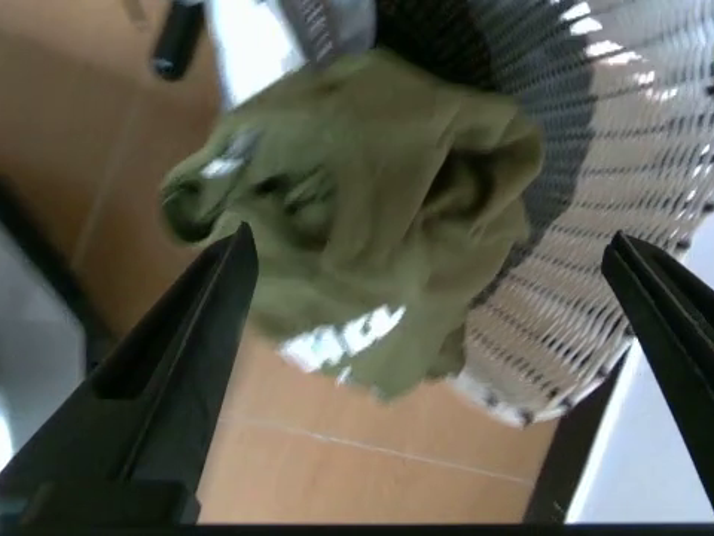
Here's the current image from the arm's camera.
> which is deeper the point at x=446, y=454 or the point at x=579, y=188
The point at x=446, y=454
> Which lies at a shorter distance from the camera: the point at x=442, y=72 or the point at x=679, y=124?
The point at x=679, y=124
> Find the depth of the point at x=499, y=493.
Approx. 85 centimeters
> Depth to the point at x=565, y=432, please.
Approx. 86 centimeters
